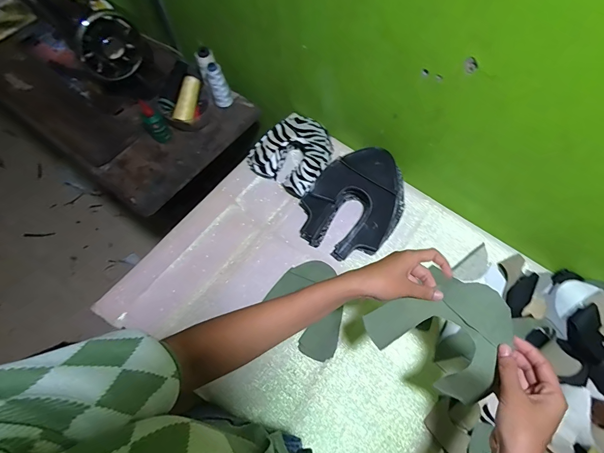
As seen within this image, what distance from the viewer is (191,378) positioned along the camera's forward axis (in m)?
0.398

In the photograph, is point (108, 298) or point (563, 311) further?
point (108, 298)

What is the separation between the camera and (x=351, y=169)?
713 mm

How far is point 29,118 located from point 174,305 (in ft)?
2.244

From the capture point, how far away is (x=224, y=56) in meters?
0.923

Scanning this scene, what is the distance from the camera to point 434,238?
72.5 cm

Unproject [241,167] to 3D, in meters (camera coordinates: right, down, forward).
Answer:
(-0.140, -0.139, 0.821)

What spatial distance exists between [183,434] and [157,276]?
50.2cm

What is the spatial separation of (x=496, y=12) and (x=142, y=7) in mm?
1138

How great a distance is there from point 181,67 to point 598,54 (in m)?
0.810

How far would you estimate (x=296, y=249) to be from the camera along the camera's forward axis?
2.414 feet

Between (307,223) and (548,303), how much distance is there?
52.0cm

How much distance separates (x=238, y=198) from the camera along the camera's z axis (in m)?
0.784

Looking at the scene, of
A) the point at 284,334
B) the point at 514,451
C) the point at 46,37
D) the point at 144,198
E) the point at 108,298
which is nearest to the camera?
the point at 514,451

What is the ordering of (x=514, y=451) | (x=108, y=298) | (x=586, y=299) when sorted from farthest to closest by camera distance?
(x=108, y=298) → (x=586, y=299) → (x=514, y=451)

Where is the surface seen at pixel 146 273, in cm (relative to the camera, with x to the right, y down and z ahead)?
(-31.2, 9.5, 72.7)

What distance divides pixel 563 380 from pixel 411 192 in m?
0.457

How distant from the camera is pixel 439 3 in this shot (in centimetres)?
44.5

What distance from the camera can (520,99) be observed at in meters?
0.447

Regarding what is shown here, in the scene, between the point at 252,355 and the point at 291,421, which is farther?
the point at 291,421

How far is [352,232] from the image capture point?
708 mm

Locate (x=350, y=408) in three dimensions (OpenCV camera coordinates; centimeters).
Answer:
(8.9, 33.0, 60.4)

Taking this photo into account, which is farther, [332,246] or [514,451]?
[332,246]
